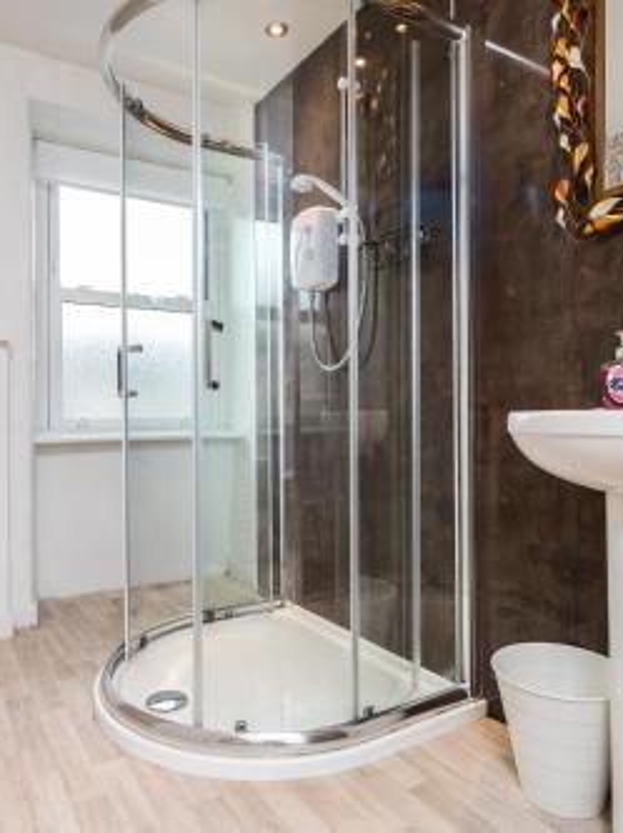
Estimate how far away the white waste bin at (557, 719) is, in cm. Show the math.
Opposite edges: (550, 642), (556, 816)
Actual span ≈ 37.1 cm
Span in pixels = sqrt((556 - 550)^2 + (816 - 642)^2) = 174 px
Focal length ≈ 610 px
Depth = focal length * actual span / span in pixels = 610 * 37.1 / 174 = 130.1 cm
